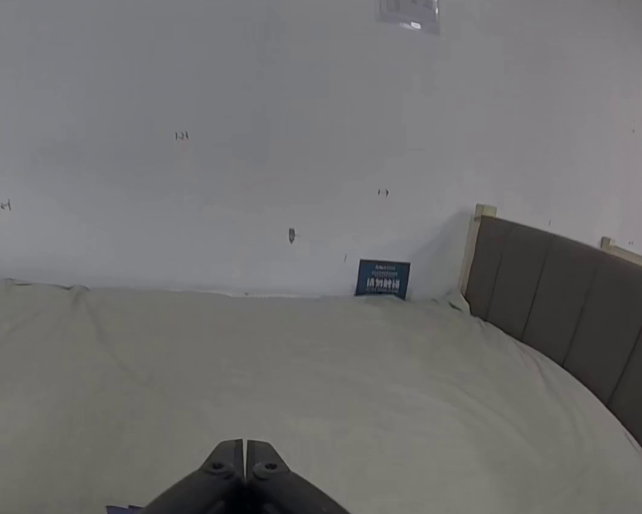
Is the surface at (144, 186) or is the surface at (121, 485) the farther one from the camera? Answer in JSON.
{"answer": "surface at (144, 186)"}
Distance, the surface at (462, 199) to the surface at (401, 498)? Measure in millimeters. Answer in JSON.
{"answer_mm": 993}
In this picture, how far from the camera is the surface at (423, 425)? Measure in millimeters. Answer in JSON.
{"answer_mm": 482}
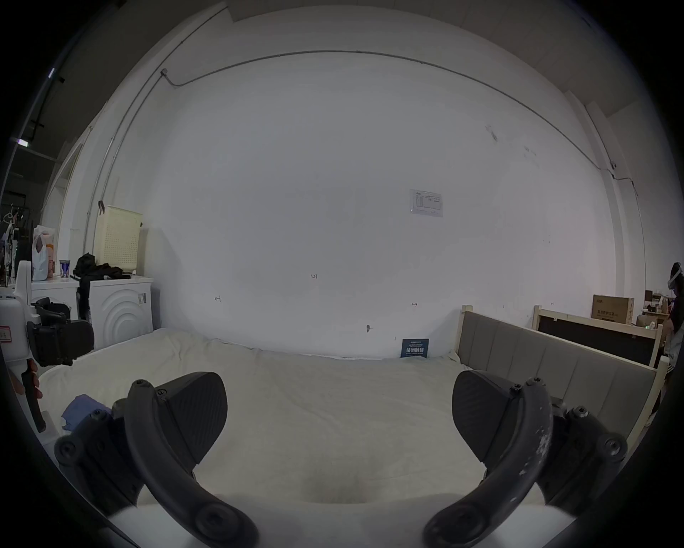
Is the surface at (348, 161) or is the surface at (383, 441) the farther one from the camera? Answer in JSON.
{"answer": "surface at (348, 161)"}
Distance, the surface at (383, 441) to the surface at (330, 288)? Measure in millimeters. Answer in JSON.
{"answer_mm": 849}
In this picture, how far from the camera is the surface at (385, 271)? Measure in millimeters. Answer in JSON.
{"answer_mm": 1176}
